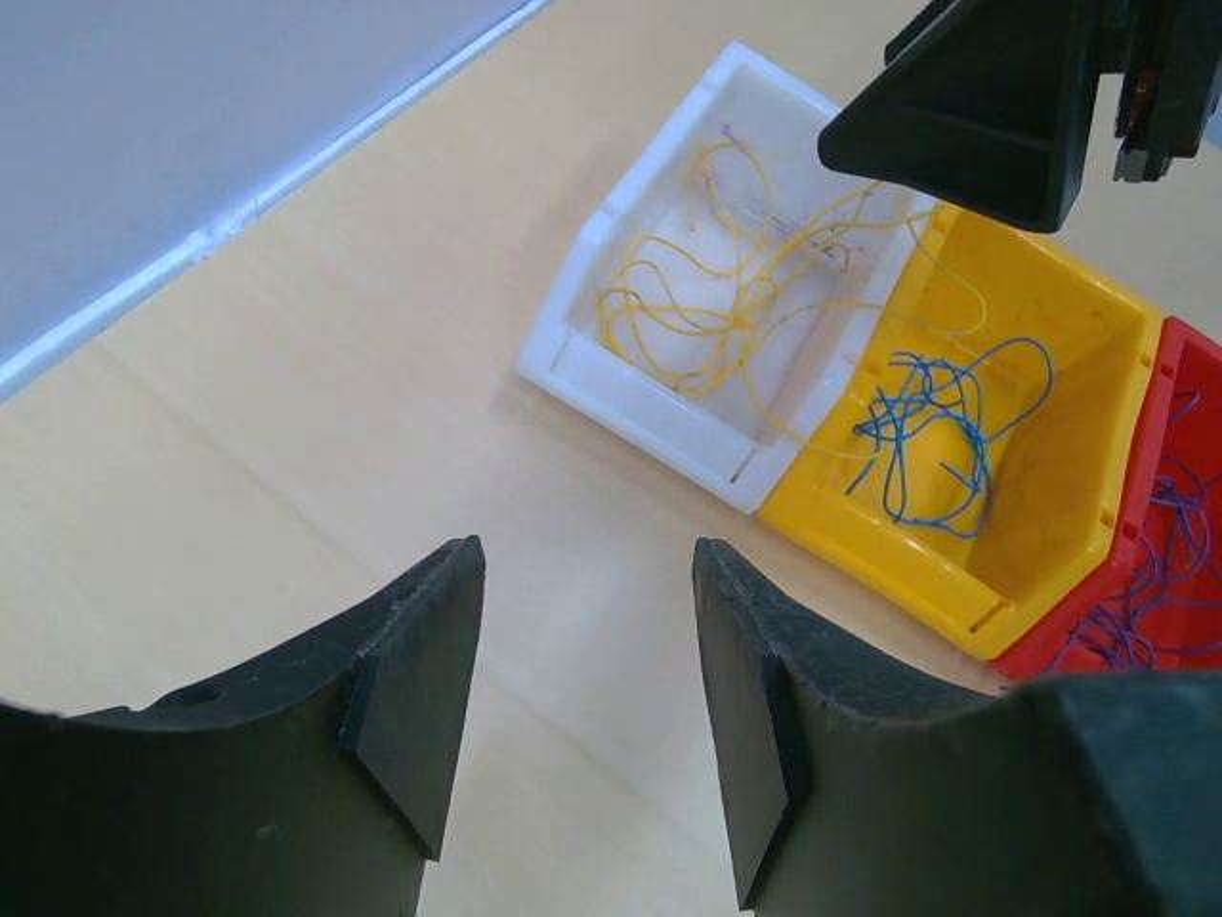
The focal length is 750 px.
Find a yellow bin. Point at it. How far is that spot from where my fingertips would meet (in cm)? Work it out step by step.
Where the fingertips would meet: at (587, 550), depth: about 14.9 cm
Yellow bin: at (982, 591), depth: about 30.8 cm
Ahead = object depth - fingertip depth = 30.8 - 14.9 = 15.9 cm
Right of the fingertips: about 15.8 cm
Down from the fingertips: about 3.4 cm
Distance = sqrt(ahead^2 + right^2 + down^2) = sqrt(15.9^2 + 15.8^2 + 3.4^2) = 22.7 cm
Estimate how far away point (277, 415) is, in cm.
31.7
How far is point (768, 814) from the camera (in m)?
0.08
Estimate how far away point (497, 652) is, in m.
0.30
